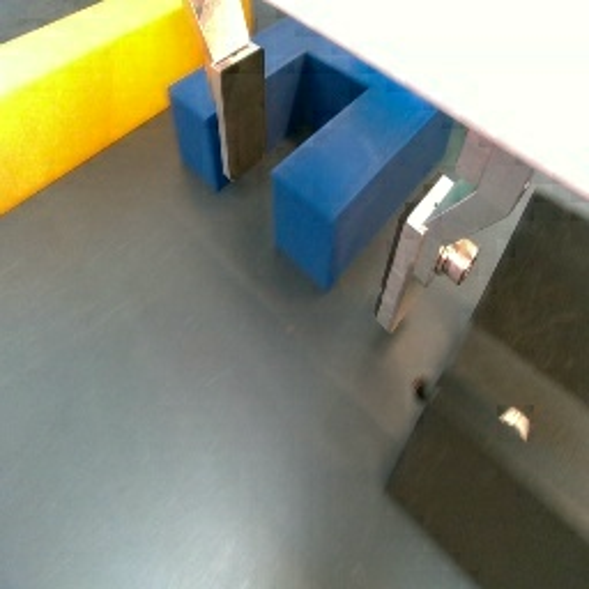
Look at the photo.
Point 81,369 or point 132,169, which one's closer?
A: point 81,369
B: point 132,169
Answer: A
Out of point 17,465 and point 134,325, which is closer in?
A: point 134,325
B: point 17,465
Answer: B
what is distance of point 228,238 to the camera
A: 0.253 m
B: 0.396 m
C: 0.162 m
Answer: C
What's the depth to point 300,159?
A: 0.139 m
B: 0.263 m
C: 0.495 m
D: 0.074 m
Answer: A
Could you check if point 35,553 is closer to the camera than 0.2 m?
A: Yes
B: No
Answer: A
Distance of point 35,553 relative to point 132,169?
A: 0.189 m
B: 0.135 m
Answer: B
